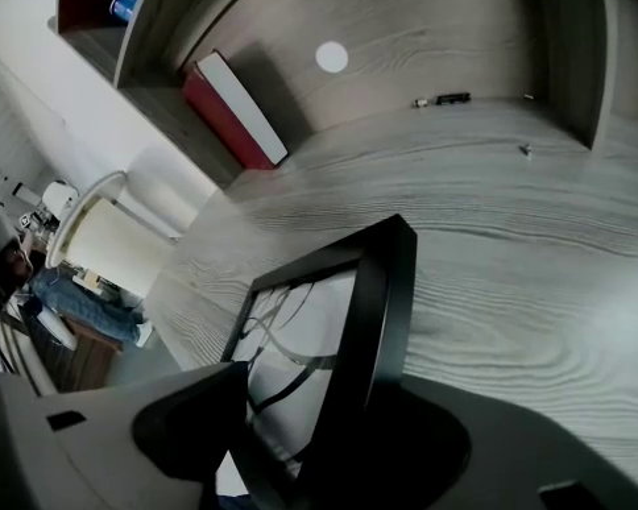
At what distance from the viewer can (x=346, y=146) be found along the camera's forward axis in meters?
0.278

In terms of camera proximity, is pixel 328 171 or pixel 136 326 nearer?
pixel 328 171

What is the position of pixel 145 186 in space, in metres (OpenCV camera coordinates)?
(-1.028, -0.438, 0.925)

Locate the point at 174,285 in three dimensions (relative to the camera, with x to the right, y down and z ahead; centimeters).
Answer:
(-26.2, 5.2, 30.6)

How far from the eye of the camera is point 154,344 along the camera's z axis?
116.1 cm

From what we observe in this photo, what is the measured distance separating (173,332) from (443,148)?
0.409 m

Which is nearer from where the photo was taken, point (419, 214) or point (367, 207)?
point (419, 214)

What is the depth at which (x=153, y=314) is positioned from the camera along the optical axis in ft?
0.956

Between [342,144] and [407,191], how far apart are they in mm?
167

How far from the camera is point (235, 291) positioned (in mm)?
210

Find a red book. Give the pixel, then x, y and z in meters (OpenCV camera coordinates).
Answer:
(236, 110), at (-0.125, -0.232, 0.264)

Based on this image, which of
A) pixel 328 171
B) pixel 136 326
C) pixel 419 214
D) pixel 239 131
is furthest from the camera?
pixel 136 326

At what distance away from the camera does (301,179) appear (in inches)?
11.12

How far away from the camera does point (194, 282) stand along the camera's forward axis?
0.273m

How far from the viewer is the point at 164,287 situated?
12.84 inches

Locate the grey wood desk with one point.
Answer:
(568, 283)

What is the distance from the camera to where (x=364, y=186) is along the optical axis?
0.680ft

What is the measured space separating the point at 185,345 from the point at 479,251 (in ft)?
1.012

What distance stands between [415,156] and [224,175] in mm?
417
